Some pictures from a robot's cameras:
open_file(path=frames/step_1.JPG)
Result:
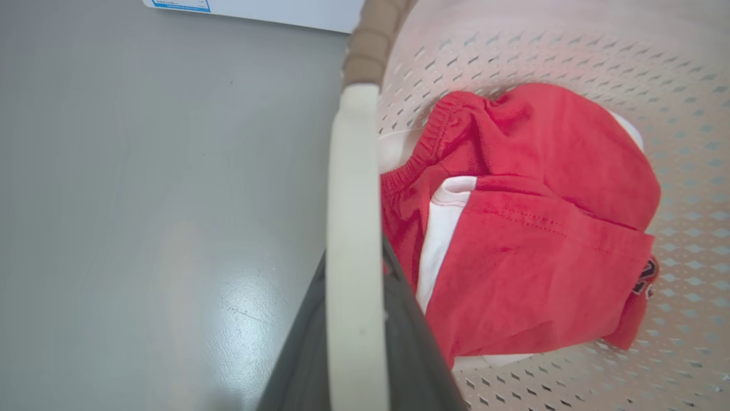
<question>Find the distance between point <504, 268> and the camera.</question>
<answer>14.4 centimetres</answer>
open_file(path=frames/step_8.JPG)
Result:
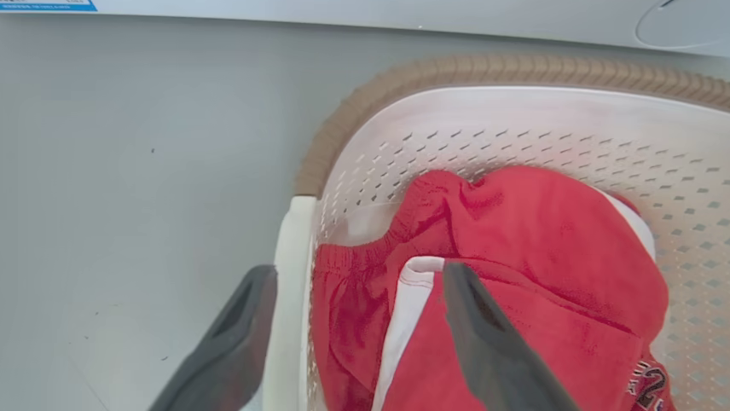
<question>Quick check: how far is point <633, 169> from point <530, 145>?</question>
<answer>7.7 centimetres</answer>
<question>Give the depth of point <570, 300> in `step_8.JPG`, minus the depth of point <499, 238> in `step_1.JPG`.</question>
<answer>8.0 centimetres</answer>
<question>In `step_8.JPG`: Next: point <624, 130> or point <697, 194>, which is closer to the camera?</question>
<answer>point <624, 130></answer>
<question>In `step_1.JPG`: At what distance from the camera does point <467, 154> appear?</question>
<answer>15.7 centimetres</answer>
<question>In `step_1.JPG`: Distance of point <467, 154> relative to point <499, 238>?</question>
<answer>4.9 centimetres</answer>
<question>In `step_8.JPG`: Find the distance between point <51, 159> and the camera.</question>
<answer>25.2 centimetres</answer>
